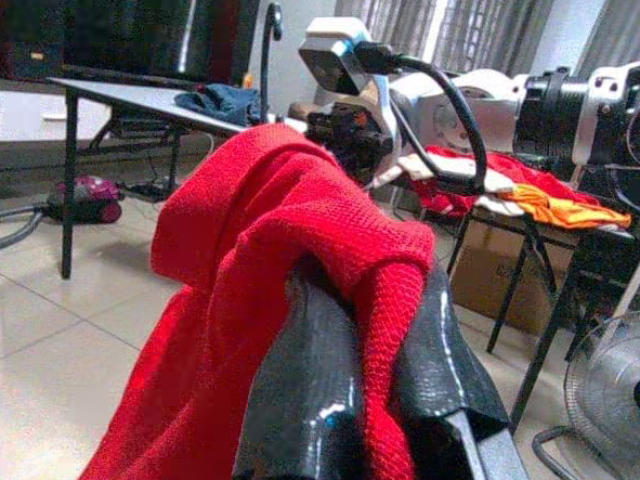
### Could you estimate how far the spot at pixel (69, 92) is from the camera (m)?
Estimated at 1.183m.

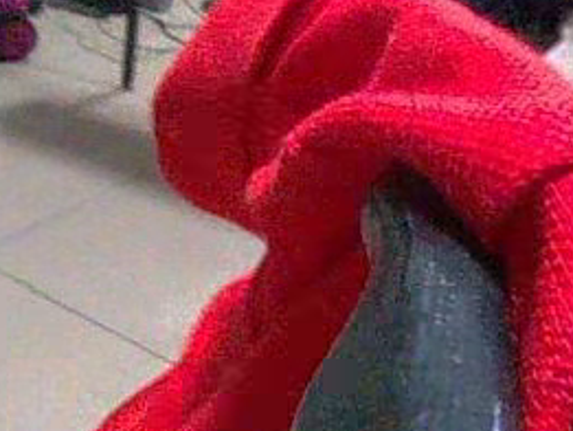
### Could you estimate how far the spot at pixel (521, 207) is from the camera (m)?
Estimated at 0.068m.

